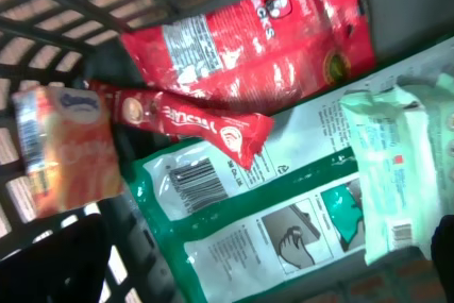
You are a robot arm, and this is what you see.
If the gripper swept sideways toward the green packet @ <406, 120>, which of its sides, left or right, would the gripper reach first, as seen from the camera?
Left
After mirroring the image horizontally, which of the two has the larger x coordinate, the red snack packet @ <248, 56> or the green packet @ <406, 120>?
The red snack packet
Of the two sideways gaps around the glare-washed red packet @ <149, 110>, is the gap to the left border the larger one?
No
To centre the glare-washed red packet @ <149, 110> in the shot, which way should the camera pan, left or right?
Left
